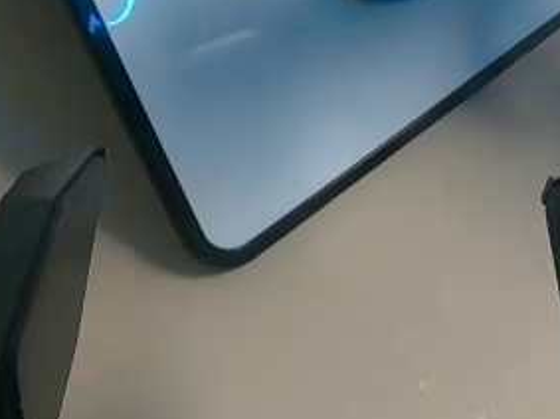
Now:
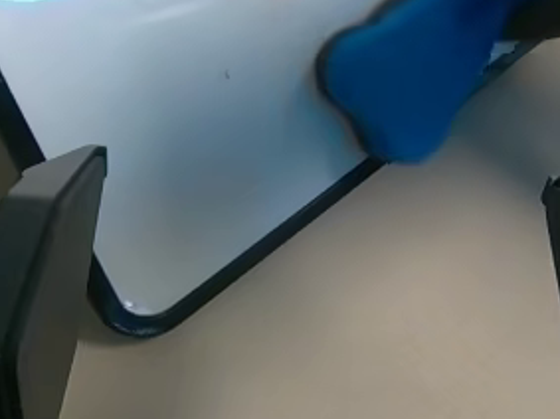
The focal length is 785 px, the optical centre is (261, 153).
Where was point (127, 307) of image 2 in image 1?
[209, 238]
